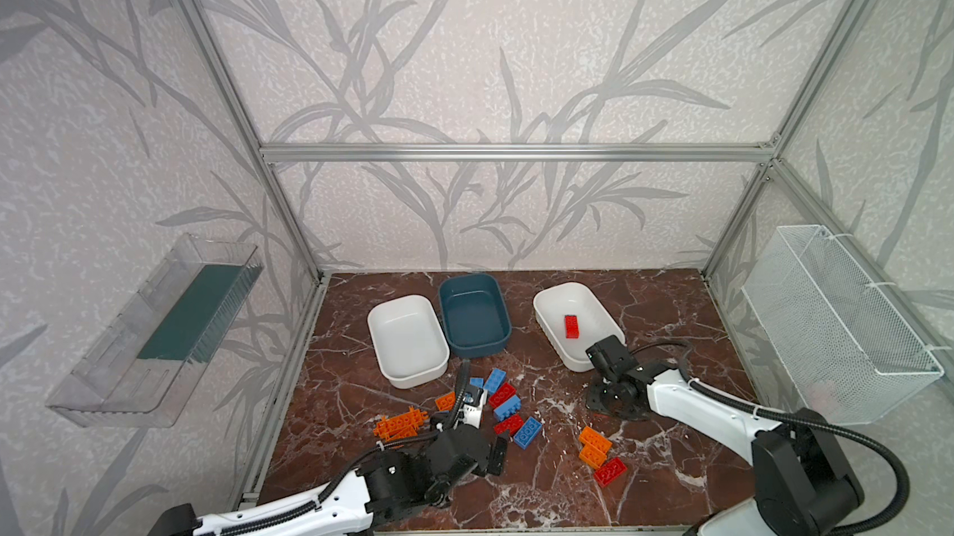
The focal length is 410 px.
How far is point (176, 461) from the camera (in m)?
0.743
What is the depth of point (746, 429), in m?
0.485
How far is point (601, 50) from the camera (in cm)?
82.1
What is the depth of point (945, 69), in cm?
62.5
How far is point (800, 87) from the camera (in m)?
0.866
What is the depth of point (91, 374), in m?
0.584
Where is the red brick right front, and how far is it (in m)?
(605, 474), 0.845 m
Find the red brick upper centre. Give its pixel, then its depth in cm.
(506, 390), 96.4 cm
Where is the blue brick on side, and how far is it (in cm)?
(505, 409), 92.5 cm
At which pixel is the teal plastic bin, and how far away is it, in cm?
(477, 315), 109.9 cm
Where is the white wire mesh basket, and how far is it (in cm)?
(864, 370), 61.6 cm
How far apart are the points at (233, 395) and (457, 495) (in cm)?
53.5
